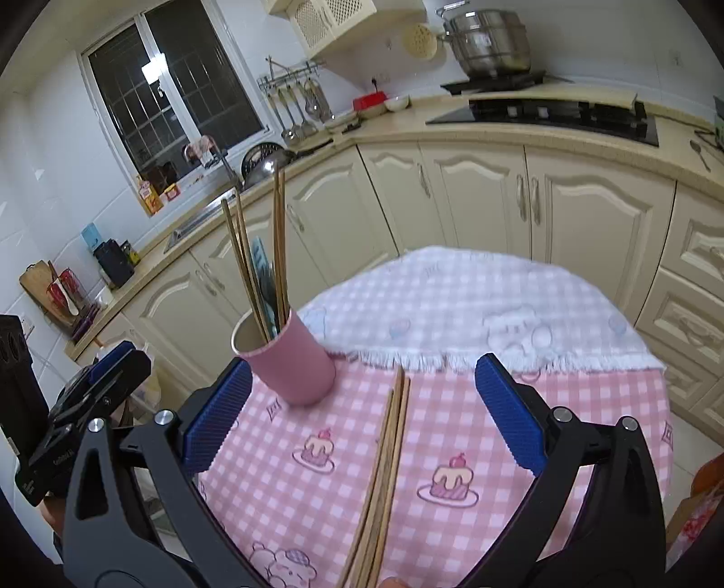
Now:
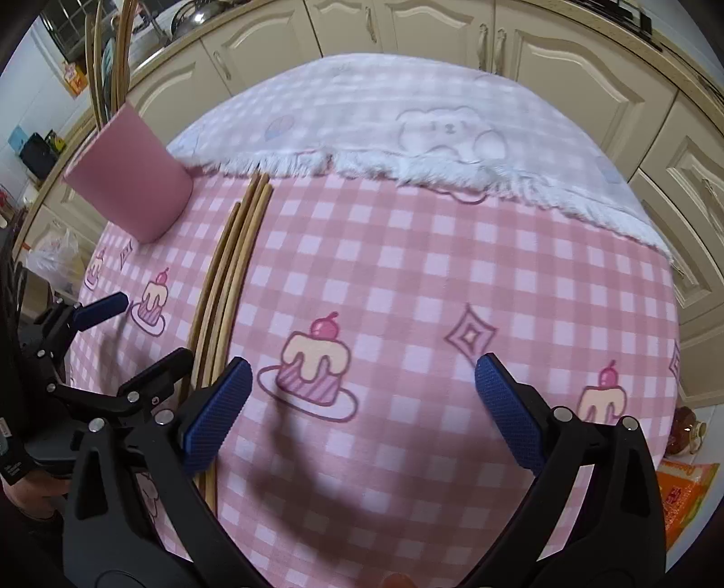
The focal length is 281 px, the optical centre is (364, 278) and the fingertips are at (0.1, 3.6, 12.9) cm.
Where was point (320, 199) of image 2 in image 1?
[444, 388]
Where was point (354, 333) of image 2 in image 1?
[474, 462]
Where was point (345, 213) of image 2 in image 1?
[462, 396]
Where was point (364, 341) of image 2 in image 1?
[479, 465]
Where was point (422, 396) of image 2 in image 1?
[512, 487]
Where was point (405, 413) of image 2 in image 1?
[503, 497]
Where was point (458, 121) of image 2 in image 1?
[521, 321]
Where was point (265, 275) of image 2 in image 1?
[416, 436]
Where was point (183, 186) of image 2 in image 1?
[330, 367]
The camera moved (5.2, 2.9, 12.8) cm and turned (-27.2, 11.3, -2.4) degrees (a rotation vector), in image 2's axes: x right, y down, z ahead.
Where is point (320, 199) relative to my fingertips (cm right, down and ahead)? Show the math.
Match in image 1: (444, 388)
Lens distortion: too large to triangulate
Estimated depth: about 17.1 cm
Right of the camera: about -2.8 cm
Down from the camera: about -5.0 cm
Offset = (right, down, depth) - fingertips = (-2.8, -5.0, 17.1) - (0.1, 3.6, 12.9) = (-2.9, -8.6, 4.2) cm
Would closing now pinch that exact spot? no
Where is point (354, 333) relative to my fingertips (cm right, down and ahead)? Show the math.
Match in image 1: (474, 462)
Lens distortion: too large to triangulate
Estimated depth: about 13.4 cm
Right of the camera = (x - centre x) * depth / focal length = (354 - 364) * 13.4 / 281 = -0.5 cm
Down from the camera = (y - centre y) * depth / focal length = (333 - 278) * 13.4 / 281 = 2.6 cm
Offset = (right, down, depth) - fingertips = (-0.5, 2.6, 13.4) - (0.1, 3.6, 12.9) = (-0.6, -1.0, 0.5) cm
Would closing now pinch that exact spot? maybe
